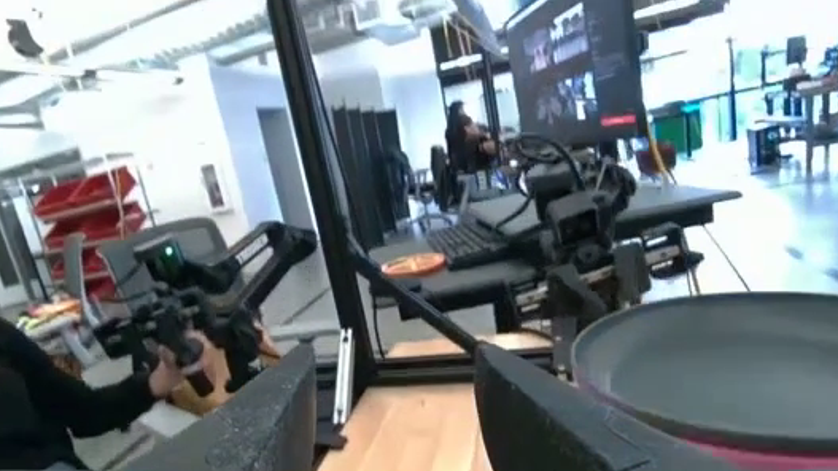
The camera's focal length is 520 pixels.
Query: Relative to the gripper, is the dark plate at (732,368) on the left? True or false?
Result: false
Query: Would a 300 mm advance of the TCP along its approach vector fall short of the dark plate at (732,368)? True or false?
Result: false
